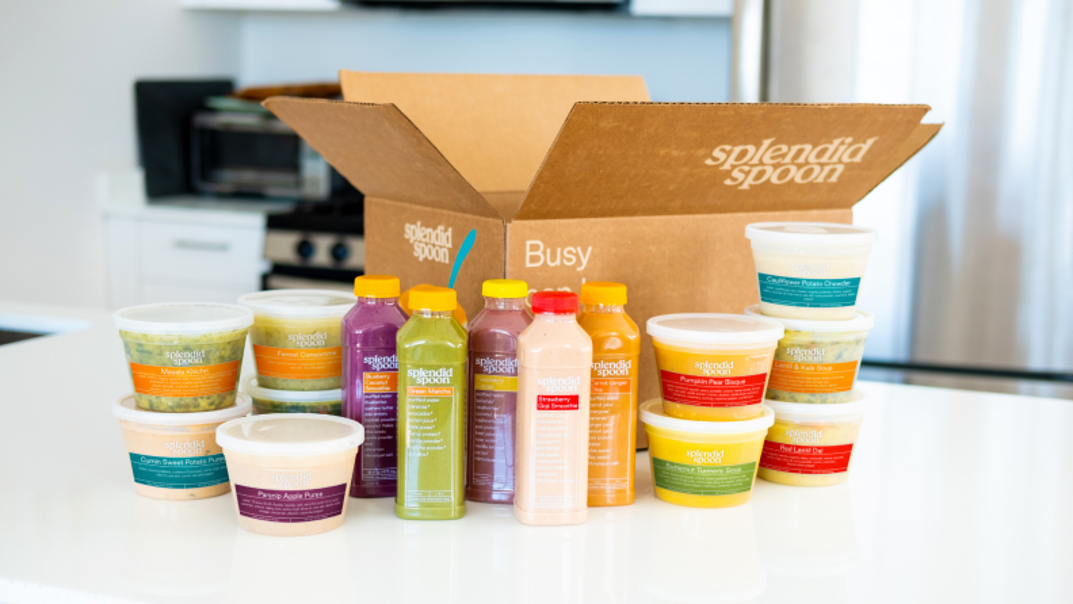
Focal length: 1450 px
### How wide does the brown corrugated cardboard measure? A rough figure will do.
~34 cm

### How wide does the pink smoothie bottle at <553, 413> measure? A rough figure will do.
~6 cm

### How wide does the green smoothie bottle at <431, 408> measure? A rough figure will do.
~5 cm

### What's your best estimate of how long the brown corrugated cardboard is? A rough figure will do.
~59 cm

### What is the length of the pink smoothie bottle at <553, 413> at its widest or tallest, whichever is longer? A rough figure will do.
~19 cm

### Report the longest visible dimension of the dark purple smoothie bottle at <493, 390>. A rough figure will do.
~18 cm

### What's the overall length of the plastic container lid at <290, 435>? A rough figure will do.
~12 cm

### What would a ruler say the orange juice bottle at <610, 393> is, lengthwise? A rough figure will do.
~18 cm

